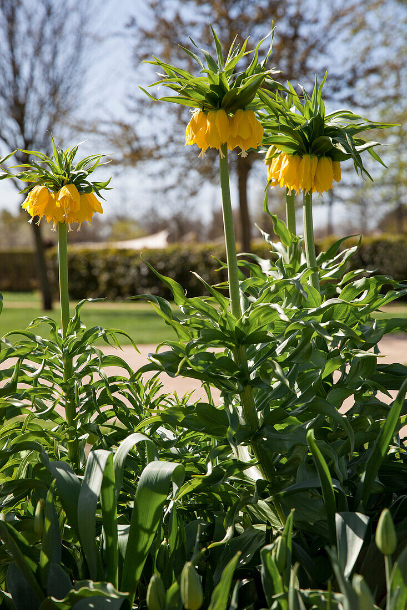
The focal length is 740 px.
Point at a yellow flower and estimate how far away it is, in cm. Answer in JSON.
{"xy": [62, 205], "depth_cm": 129.9}
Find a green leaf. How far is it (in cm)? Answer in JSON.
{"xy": [147, 518], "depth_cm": 96.9}
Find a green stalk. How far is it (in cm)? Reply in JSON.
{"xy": [237, 311], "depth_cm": 108.3}
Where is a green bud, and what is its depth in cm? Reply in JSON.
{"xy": [386, 534], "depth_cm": 78.9}
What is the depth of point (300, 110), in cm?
122.0
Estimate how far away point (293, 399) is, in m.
1.093
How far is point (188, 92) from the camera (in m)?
1.038
